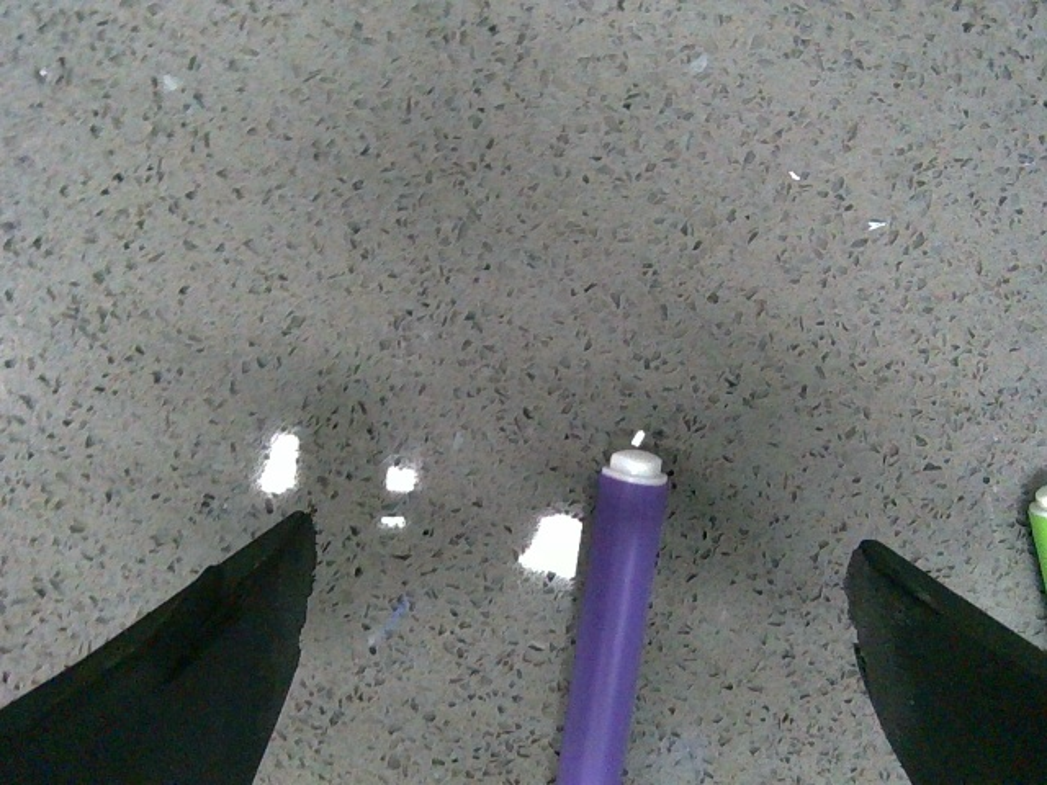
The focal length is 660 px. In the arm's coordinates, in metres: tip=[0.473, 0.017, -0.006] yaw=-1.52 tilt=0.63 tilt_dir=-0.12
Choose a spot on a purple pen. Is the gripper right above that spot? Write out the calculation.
Purple pen: pixel (633, 486)
Going straight down, the gripper lands at: (528, 512)
Gap right in the picture: about 0.020 m
Gap up in the picture: about 0.007 m
Picture right, in the arm's axes = (cos(yaw), sin(yaw)) = (cos(-1.52), sin(-1.52)) = (0.051, -0.999)
Picture up, in the arm's axes = (-sin(yaw), cos(yaw)) = (0.999, 0.051)
Move = gap right * picture right + gap up * picture up = 0.020 * (0.051, -0.999) + 0.007 * (0.999, 0.051) = (0.008, -0.020) m
Goal = tip + move = (0.473, 0.017) + (0.008, -0.020) = (0.481, -0.003) m
Distance to move = sqrt(0.008^2 + (-0.020)^2) = 0.022 m
Lined up (within 0.02 m)? 0.022 >= 0.02, so no
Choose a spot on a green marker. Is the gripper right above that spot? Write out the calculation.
Green marker: pixel (1038, 511)
Going straight down, the gripper lands at: (528, 512)
Gap right in the picture: about 0.124 m
Gap up in the picture: about 0.003 m
Picture right, in the arm's axes = (cos(yaw), sin(yaw)) = (cos(-1.52), sin(-1.52)) = (0.051, -0.999)
Picture up, in the arm's axes = (-sin(yaw), cos(yaw)) = (0.999, 0.051)
Move = gap right * picture right + gap up * picture up = 0.124 * (0.051, -0.999) + 0.003 * (0.999, 0.051) = (0.009, -0.124) m
Goal = tip + move = (0.473, 0.017) + (0.009, -0.124) = (0.482, -0.107) m
Distance to move = sqrt(0.009^2 + (-0.124)^2) = 0.124 m
Lined up (within 0.02 m)? 0.124 >= 0.02, so no
